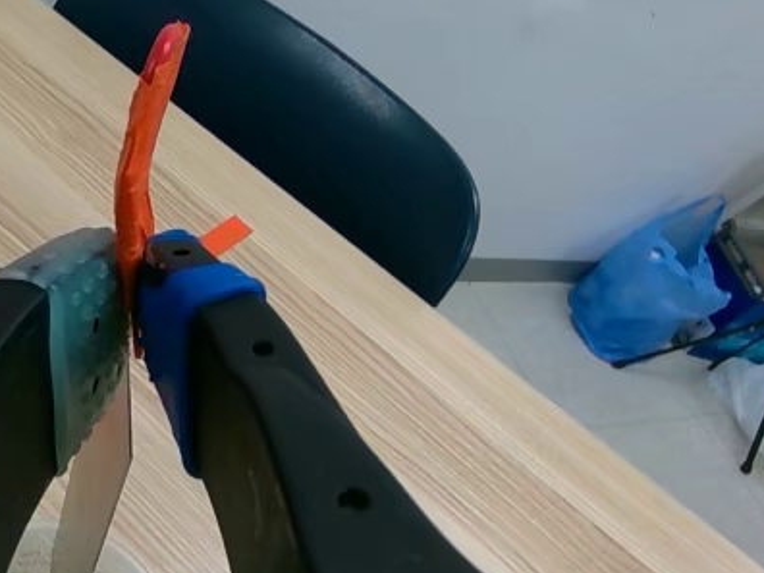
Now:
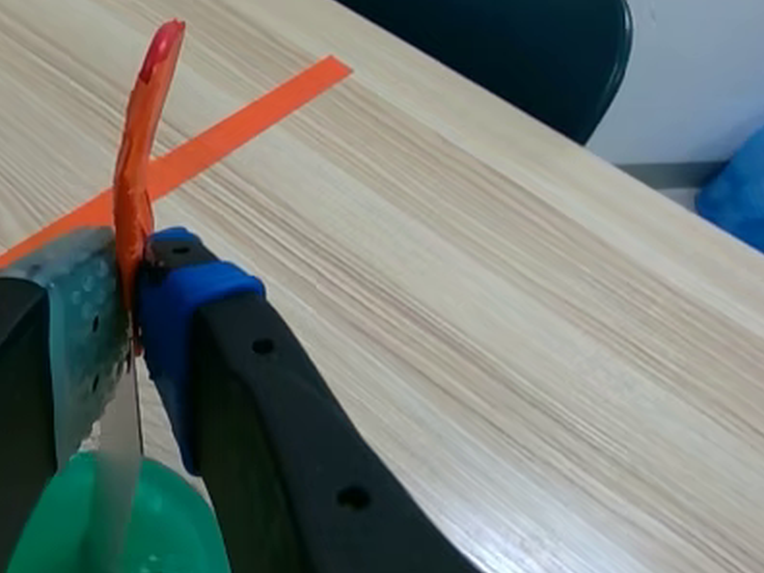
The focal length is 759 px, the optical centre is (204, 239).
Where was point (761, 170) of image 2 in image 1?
[623, 275]
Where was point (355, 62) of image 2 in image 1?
[255, 223]
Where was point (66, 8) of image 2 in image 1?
[11, 161]
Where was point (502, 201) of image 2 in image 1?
[362, 359]
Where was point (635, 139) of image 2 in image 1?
[518, 239]
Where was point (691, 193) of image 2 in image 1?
[566, 288]
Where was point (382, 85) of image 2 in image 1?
[275, 246]
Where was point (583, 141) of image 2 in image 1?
[435, 304]
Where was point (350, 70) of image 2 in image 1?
[250, 230]
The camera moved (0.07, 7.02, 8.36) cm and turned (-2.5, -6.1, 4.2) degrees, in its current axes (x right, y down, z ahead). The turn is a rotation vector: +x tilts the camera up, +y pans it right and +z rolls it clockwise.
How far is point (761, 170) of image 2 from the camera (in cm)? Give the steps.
In image 1: (623, 275)
Lens distortion: too large to triangulate
Depth by eye ≈ 152.5 cm
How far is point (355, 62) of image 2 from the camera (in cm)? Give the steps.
In image 1: (255, 223)
Lens distortion: small
Without the rotation = (255, 223) rotated by (2.5, 6.1, -4.2) degrees = (335, 183)
Disparity in y = 183 − 62 = 121 px
Pixels from centre = 183 − 239 = -56 px
Depth = (focal length × move down − pixels from centre × move ahead) ÷ disparity = (759 × 7.02 − (-56) × 8.36) ÷ 121 = (5328.18 − (-468.16)) ÷ 121 = 5796.34 ÷ 121 = 47.9 cm
